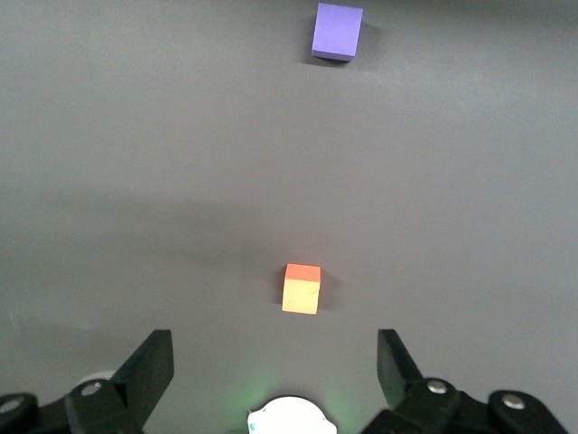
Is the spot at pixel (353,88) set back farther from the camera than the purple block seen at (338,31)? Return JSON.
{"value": true}
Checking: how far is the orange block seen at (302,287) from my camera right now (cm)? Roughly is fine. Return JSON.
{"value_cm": 59}
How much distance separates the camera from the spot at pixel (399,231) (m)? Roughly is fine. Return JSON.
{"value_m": 0.61}
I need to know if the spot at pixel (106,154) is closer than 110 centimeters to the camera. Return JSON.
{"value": true}
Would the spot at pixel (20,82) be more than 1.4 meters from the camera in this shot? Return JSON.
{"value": false}
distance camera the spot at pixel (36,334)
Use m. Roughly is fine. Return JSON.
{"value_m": 0.73}
